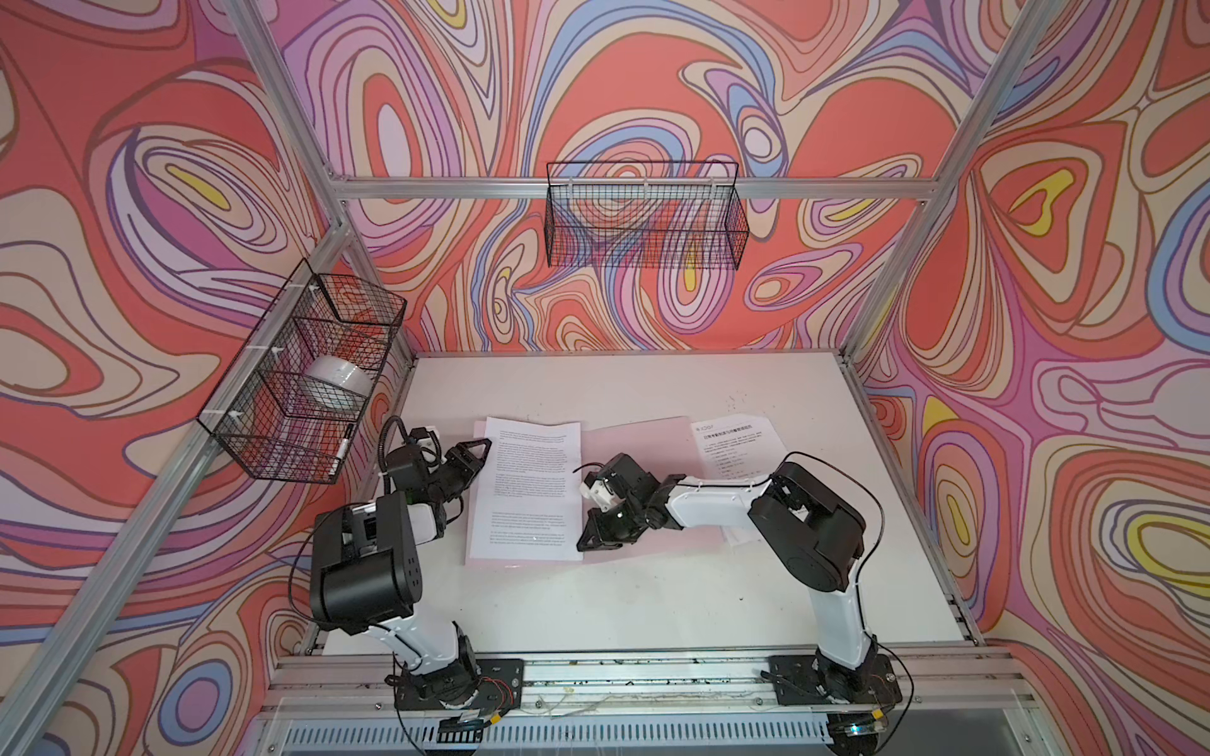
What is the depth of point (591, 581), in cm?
86.4
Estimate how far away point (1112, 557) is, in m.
0.614
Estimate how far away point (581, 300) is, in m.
1.157
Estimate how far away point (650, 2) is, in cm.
74.2
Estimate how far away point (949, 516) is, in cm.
91.4
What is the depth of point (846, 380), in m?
1.206
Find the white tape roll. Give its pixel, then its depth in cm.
(329, 378), 72.0 cm
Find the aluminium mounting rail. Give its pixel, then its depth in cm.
(981, 681), 76.7 cm
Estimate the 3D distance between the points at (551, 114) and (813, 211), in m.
0.577
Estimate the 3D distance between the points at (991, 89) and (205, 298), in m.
1.287
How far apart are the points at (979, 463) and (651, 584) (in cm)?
63.8
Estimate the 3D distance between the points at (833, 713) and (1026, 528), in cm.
42.9
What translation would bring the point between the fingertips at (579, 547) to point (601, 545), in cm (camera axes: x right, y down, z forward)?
4.4, -3.0, -8.8
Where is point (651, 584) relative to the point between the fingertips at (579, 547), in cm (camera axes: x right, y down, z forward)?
13.6, 5.9, -3.5
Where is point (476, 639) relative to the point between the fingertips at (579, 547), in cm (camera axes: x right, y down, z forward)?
-18.9, 15.8, -3.7
